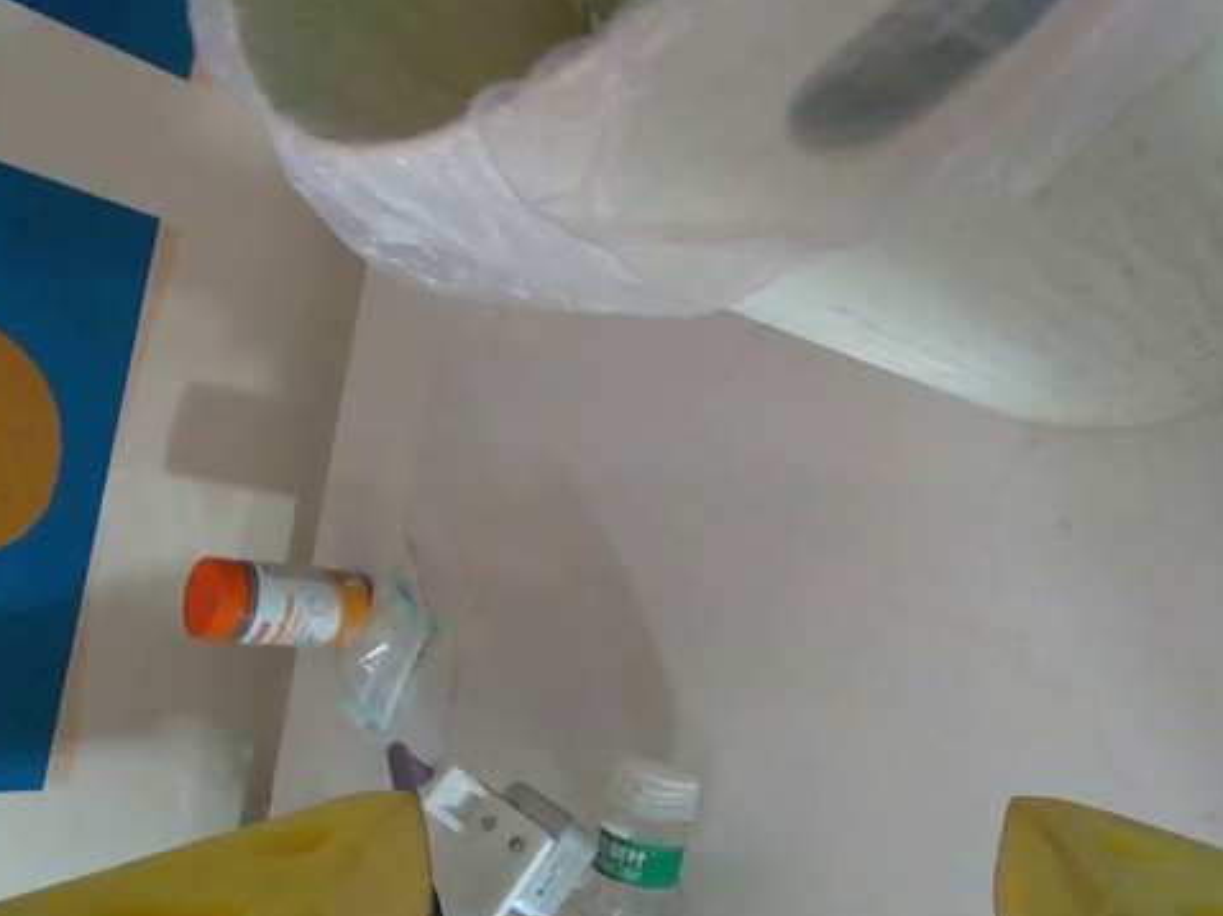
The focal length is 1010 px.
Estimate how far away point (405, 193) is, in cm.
18.4
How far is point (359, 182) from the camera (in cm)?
19.1
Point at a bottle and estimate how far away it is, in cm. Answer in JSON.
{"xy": [239, 600], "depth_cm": 61.4}
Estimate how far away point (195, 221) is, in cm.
75.6
